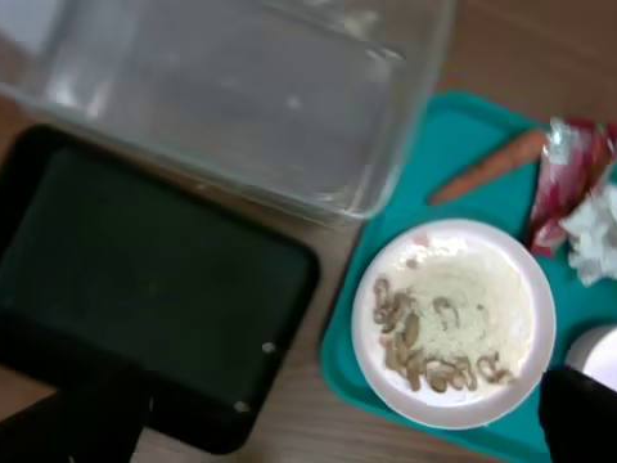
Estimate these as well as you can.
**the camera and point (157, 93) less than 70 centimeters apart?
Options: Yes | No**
Yes

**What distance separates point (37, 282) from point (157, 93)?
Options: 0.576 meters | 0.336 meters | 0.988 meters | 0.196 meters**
0.196 meters

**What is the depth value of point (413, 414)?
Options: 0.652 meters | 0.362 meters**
0.362 meters

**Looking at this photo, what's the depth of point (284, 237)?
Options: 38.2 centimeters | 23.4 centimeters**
38.2 centimeters

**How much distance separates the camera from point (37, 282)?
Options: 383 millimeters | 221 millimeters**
383 millimeters

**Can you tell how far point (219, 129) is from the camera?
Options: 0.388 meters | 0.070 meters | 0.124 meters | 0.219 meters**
0.388 meters

